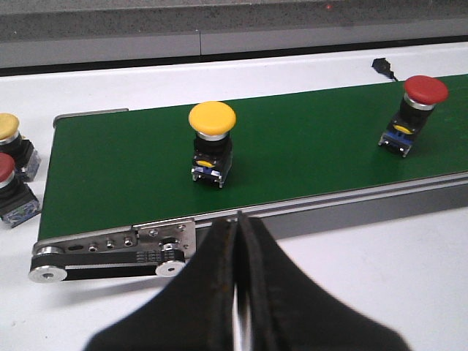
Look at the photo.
In the camera image, which way should you move to go from the yellow button at x=212, y=117 toward the red button at x=425, y=89, right or left?
Right.
Were the red button at x=425, y=89 swapped with the yellow button at x=212, y=117, would the red button at x=425, y=89 move toward the right side of the frame?
No.
